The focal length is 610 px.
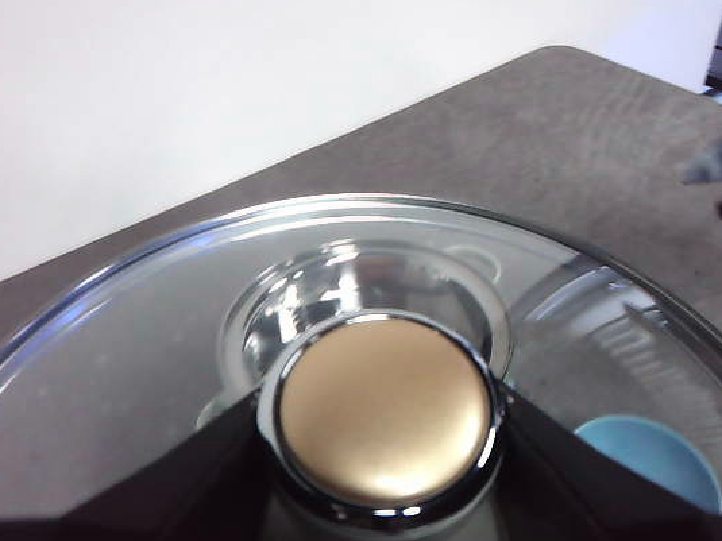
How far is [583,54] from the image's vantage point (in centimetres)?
109.1

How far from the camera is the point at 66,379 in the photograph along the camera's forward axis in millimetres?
227

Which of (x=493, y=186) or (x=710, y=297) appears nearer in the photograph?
(x=710, y=297)

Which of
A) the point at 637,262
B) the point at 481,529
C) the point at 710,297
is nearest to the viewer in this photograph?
the point at 481,529

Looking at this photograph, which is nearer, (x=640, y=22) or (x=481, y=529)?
(x=481, y=529)

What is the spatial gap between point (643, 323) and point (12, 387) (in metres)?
0.218

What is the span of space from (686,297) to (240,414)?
0.659 metres

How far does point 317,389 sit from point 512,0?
1061mm

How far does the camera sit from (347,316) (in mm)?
115

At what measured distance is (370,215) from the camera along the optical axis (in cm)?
26.4

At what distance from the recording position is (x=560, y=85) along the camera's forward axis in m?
1.013

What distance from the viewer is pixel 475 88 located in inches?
40.66

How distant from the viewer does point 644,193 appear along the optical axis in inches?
31.13

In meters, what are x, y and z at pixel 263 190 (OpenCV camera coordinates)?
(-0.138, -0.113, 0.875)

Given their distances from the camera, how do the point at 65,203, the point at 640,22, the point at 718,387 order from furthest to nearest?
the point at 640,22 > the point at 65,203 > the point at 718,387

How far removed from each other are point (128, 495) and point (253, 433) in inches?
0.94

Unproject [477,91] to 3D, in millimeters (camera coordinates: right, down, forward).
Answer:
(194, -301, 1024)

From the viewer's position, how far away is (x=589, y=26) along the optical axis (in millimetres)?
1167

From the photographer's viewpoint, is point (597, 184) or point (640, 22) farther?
point (640, 22)

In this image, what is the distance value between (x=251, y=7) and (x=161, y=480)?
779 mm

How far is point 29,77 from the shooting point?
676 millimetres

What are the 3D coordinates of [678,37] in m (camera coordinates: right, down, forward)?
(0.713, -0.526, 1.368)

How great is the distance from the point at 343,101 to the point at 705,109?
551 mm
